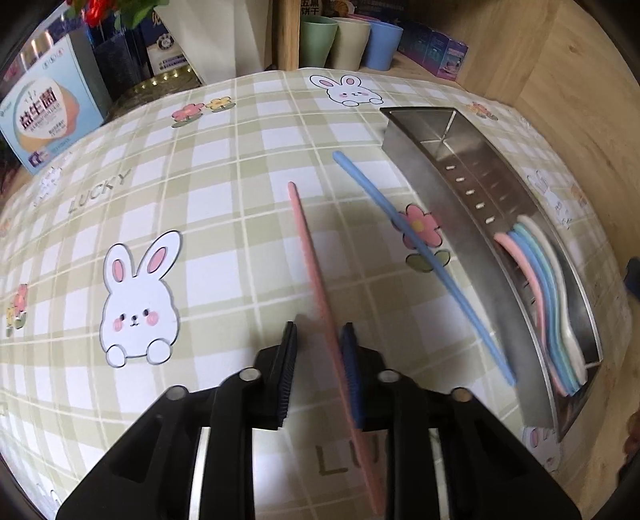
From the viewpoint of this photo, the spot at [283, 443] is 10.4 cm away.
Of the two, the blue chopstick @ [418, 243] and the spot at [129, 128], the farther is the spot at [129, 128].
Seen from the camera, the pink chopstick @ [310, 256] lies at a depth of 15.1 cm.
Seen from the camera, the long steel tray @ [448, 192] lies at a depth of 14.1 cm.
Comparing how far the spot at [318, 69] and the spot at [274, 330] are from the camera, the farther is the spot at [318, 69].
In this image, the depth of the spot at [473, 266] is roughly 14.3 cm.
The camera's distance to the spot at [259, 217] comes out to 16.1 cm.
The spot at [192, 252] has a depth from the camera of 14.7 cm.
